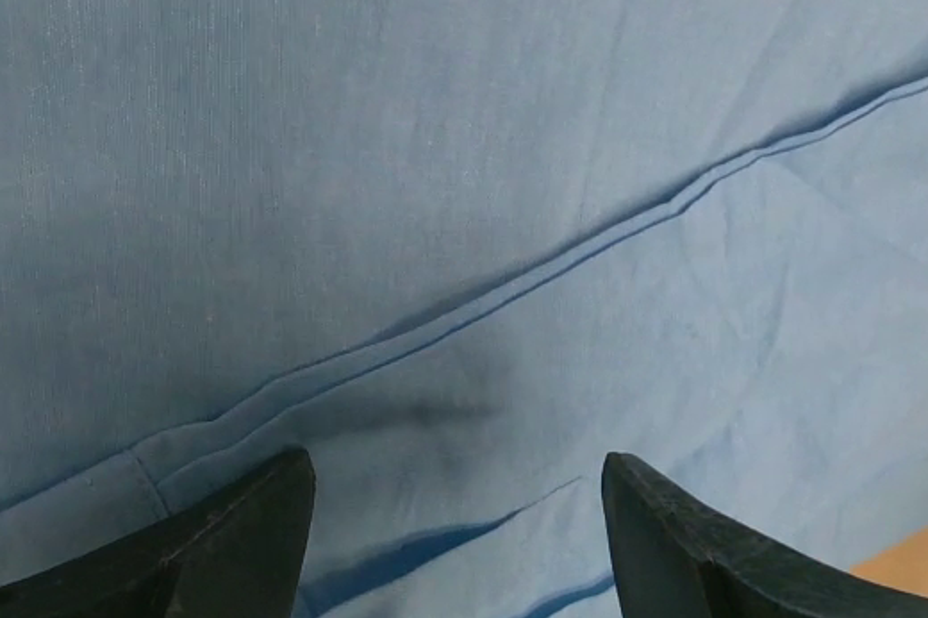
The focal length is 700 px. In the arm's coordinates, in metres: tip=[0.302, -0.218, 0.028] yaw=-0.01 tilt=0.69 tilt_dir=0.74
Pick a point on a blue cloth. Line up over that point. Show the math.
Blue cloth: at (202, 172)
Going straight down, the gripper lands at: (431, 442)
Offset right in the image ≈ -0.040 m
Offset up in the image ≈ 0.063 m
Image right, in the arm's axes = (cos(yaw), sin(yaw)) = (cos(-0.01), sin(-0.01)) = (1.000, -0.010)
Image up, in the arm's axes = (-sin(yaw), cos(yaw)) = (0.010, 1.000)
Move = offset right * image right + offset up * image up = -0.040 * (1.000, -0.010) + 0.063 * (0.010, 1.000) = (-0.039, 0.063) m
New position = tip + move = (0.302, -0.218) + (-0.039, 0.063) = (0.263, -0.155) m
Distance to move = sqrt((-0.039)^2 + 0.063^2) = 0.074 m
Already lined up (within 0.02 m)? 0.074 >= 0.02, so no
